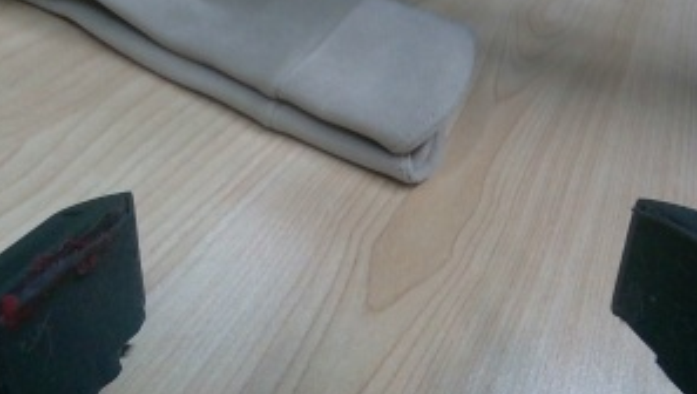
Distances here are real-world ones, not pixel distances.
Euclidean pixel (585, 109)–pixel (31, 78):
23.6 cm
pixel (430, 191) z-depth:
18.1 cm
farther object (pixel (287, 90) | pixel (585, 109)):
pixel (585, 109)
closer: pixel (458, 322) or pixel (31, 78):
pixel (458, 322)
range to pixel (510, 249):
16.6 cm
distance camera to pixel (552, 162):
20.1 cm
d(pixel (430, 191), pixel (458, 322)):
5.2 cm
